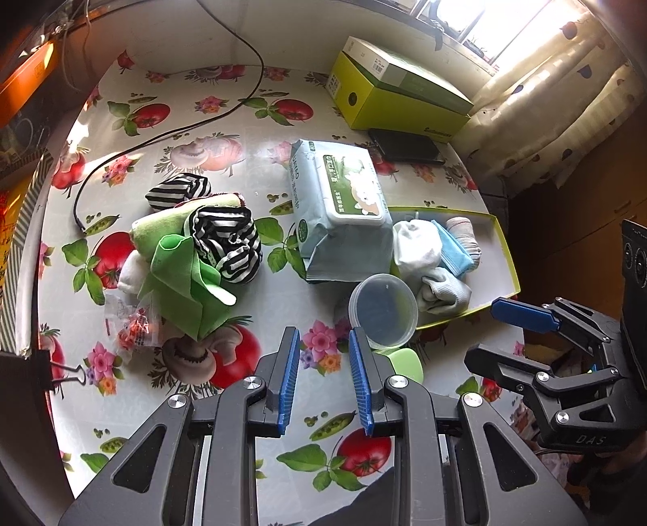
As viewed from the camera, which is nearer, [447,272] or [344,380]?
[344,380]

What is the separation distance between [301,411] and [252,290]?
0.135 m

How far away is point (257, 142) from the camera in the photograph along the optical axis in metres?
0.311

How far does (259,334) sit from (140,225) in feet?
0.497

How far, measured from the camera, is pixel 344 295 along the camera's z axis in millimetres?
276

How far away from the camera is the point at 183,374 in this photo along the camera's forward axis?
20.0 centimetres

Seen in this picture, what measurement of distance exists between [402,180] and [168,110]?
1.343ft

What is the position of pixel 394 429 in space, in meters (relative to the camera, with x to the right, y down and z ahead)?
(0.024, 0.051, 0.067)

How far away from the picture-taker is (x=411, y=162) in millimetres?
398

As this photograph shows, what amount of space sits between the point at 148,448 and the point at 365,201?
25.0cm

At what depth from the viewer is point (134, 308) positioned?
0.600ft

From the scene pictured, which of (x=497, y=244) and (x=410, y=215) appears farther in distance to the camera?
(x=497, y=244)

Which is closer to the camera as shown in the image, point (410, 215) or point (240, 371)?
point (240, 371)

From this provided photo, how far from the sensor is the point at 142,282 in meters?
0.192

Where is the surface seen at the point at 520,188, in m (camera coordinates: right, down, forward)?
(0.789, -0.330, 0.711)

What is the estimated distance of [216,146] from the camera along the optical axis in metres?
0.290

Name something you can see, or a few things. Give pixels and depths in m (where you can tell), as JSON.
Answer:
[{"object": "white sock", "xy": [132, 273], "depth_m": 0.190}, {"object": "shallow yellow-green box lid", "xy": [502, 247], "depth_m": 0.378}, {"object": "black cable", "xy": [161, 135]}, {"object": "green cloth", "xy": [178, 283], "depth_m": 0.183}, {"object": "clear round tub", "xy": [382, 310]}, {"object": "wrapped packet", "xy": [130, 324], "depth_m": 0.170}]

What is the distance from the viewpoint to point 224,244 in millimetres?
213
